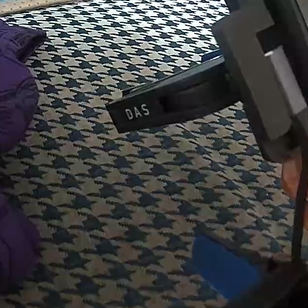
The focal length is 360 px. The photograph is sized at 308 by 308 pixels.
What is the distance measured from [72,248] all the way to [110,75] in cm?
20.7

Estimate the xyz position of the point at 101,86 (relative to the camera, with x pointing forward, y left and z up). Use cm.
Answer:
(37.4, 5.4, 7.1)

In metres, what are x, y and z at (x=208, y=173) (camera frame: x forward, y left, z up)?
(0.320, -0.049, -0.017)

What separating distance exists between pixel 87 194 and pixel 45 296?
0.092 metres

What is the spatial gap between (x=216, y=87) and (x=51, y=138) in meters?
0.201

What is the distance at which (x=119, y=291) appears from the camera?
0.236 m

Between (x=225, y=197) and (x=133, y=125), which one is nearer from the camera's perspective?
(x=133, y=125)

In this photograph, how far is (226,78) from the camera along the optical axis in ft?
0.503

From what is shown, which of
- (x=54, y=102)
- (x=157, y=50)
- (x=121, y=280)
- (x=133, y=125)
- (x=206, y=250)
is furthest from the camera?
(x=157, y=50)

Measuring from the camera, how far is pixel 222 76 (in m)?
0.154

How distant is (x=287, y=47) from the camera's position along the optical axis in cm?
11.6

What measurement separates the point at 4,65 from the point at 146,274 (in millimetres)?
193

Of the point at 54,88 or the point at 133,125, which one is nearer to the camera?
the point at 133,125

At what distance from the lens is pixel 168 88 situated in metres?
0.169

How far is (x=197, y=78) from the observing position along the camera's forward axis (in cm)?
15.9

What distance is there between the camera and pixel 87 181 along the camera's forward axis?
29.5cm

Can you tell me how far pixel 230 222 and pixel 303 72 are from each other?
19.1 centimetres

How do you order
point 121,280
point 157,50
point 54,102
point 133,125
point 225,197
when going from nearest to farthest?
point 133,125 → point 121,280 → point 225,197 → point 54,102 → point 157,50

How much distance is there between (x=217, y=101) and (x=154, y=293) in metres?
0.146

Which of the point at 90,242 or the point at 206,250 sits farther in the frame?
the point at 90,242

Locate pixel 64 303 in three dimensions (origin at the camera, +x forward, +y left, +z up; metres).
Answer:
(0.223, 0.056, -0.100)

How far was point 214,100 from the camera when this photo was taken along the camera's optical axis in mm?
160

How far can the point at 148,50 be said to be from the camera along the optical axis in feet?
1.422
